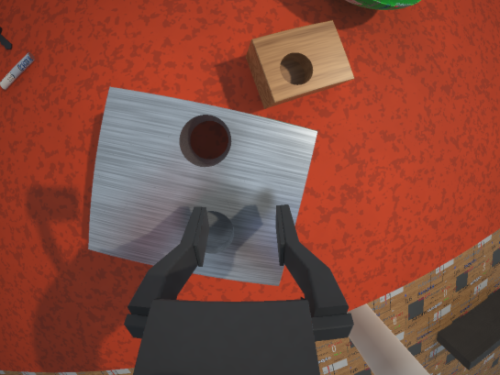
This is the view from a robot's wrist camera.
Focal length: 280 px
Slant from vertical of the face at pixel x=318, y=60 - 90 deg
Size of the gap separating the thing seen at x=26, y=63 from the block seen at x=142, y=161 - 12.0 centimetres
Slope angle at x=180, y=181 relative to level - 0 deg
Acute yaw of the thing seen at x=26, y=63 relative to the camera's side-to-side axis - 32 deg
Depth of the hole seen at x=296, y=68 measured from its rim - 2.0 centimetres
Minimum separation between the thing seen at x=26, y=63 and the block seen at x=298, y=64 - 20.3 centimetres
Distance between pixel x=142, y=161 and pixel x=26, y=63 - 17.6 centimetres
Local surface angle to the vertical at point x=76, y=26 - 90 deg
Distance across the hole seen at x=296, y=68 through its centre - 2.4 centimetres
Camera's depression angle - 78 deg
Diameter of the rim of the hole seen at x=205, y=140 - 3.2 centimetres
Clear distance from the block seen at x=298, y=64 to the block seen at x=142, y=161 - 1.3 centimetres
